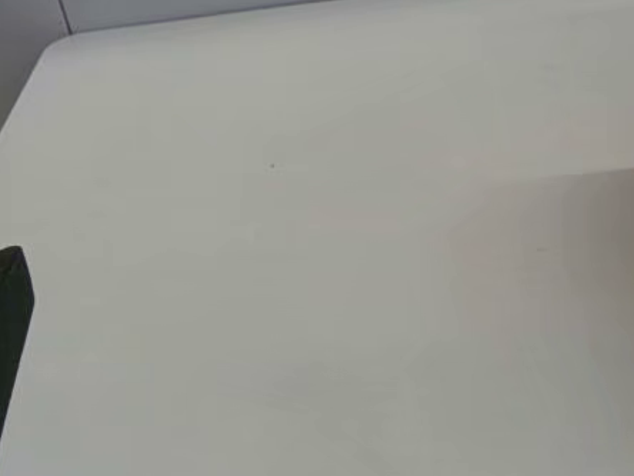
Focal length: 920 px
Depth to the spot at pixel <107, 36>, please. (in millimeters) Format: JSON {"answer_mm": 746}
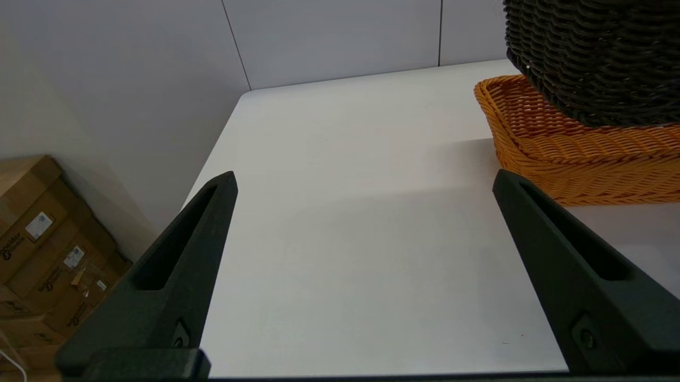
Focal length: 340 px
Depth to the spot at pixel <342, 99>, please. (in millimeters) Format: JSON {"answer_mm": 647}
